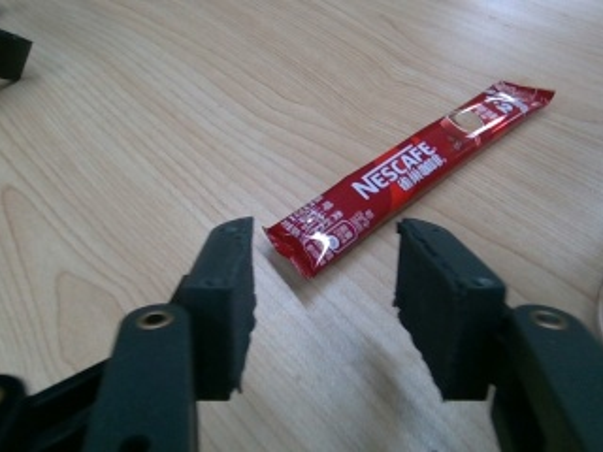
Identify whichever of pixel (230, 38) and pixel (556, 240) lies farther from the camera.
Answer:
My answer is pixel (230, 38).
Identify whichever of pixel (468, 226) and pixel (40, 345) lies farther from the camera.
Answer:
My answer is pixel (468, 226).
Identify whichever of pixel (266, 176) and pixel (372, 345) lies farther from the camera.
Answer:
My answer is pixel (266, 176).
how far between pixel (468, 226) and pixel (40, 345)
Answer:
Looks like 15.4cm.
